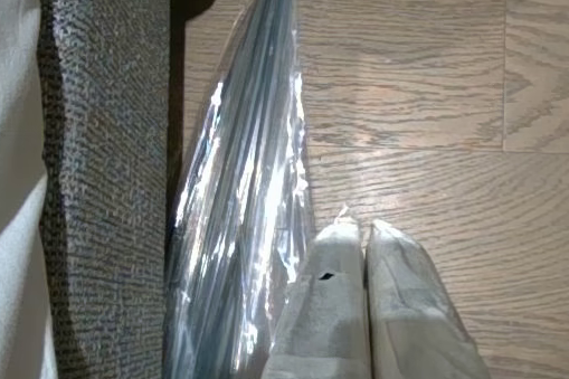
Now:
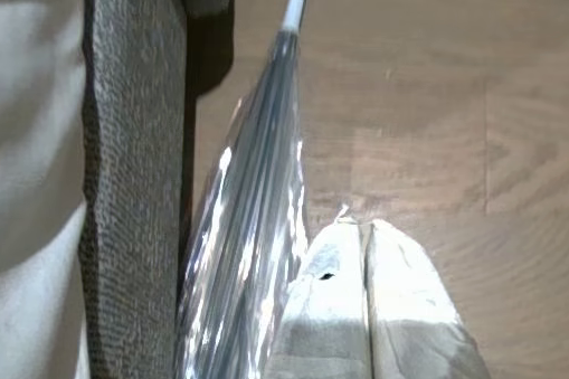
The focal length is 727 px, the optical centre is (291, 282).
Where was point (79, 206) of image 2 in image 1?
[39, 180]
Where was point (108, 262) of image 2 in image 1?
[79, 237]
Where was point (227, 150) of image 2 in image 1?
[219, 82]
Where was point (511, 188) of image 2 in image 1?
[531, 123]
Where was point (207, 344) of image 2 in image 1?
[200, 297]
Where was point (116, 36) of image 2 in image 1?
out of view
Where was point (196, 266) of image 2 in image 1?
[187, 211]
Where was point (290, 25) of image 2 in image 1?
out of view
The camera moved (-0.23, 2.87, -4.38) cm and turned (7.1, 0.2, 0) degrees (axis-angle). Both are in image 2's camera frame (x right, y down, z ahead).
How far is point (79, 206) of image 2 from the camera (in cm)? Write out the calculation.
In image 1: (39, 180)
Lens distortion: small
Corrected for the turn = (39, 180) rotated by (-7.1, -0.2, 0) degrees = (39, 271)
Shift in y = 271 - 206 = 65 px
Pixels from centre = 271 - 282 = -11 px
Depth = (focal length * move down - pixels from centre * move ahead) / shift = (727 * 2.87 - (-11) * (-4.38)) / 65 = (2086.49 - 48.18) / 65 = 2038.31 / 65 = 31.4 cm
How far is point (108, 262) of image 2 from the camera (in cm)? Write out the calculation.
In image 1: (79, 237)
Lens distortion: small
Corrected for the turn = (79, 237) rotated by (-7.1, -0.2, 0) degrees = (76, 327)
Shift in y = 327 - 262 = 65 px
Pixels from centre = 327 - 282 = 45 px
Depth = (focal length * move down - pixels from centre * move ahead) / shift = (727 * 2.87 - 45 * (-4.38)) / 65 = (2086.49 - (-197.1)) / 65 = 2283.59 / 65 = 35.1 cm
